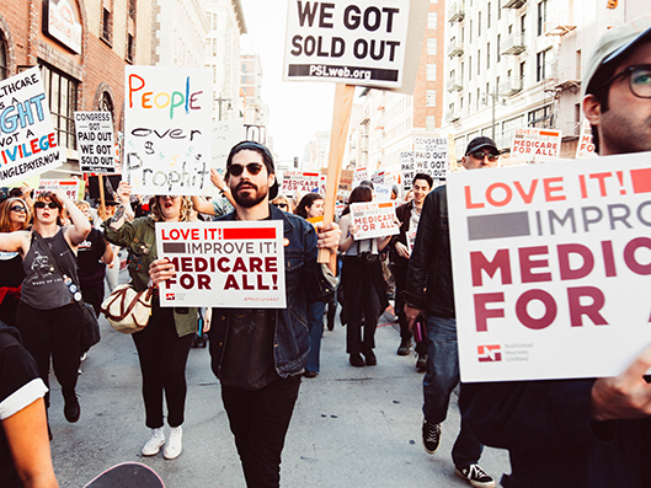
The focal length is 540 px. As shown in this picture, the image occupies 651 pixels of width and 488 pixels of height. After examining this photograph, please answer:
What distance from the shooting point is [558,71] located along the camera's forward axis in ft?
116

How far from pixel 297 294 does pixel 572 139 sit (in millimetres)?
33995

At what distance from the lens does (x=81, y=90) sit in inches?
906

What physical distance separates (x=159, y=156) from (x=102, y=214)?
2.54 metres

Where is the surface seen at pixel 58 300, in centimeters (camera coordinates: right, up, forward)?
(-230, -49, 458)

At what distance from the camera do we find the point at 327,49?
3143mm

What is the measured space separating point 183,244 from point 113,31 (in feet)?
88.5

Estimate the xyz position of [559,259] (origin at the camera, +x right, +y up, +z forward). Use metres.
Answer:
(0.54, -0.04, 1.28)

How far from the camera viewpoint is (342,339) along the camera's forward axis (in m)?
8.12

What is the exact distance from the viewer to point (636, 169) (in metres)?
1.24

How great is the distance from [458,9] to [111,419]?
5512 centimetres

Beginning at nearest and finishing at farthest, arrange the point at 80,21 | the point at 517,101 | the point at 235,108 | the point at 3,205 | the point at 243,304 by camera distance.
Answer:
the point at 243,304 < the point at 3,205 < the point at 80,21 < the point at 517,101 < the point at 235,108

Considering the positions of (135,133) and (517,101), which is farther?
(517,101)

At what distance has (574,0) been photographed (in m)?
33.3

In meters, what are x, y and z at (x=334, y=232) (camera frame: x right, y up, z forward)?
(0.04, 0.06, 2.96)

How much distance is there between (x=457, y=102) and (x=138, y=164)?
172 ft

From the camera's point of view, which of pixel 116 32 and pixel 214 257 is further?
pixel 116 32

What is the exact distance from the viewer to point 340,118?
117 inches

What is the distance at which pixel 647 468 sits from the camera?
1.17 m

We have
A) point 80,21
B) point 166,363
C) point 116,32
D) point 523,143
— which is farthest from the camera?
point 116,32

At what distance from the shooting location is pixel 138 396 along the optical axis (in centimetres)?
543

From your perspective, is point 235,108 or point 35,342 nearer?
point 35,342

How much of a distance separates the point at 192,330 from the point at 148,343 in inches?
13.4
